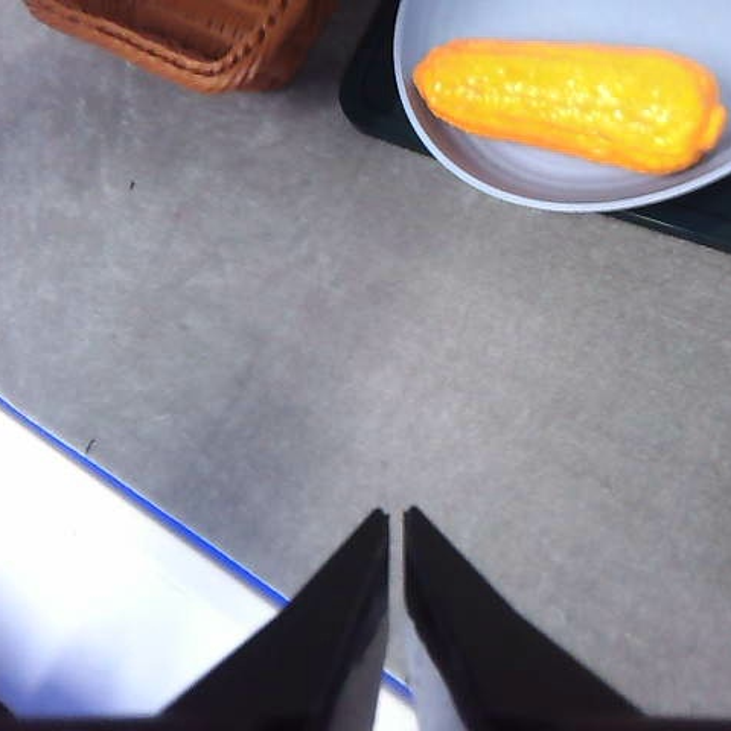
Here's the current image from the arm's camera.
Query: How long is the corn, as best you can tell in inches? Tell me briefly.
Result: Somewhere around 5.3 inches.
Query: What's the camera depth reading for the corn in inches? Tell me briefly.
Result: Looks like 11.1 inches.
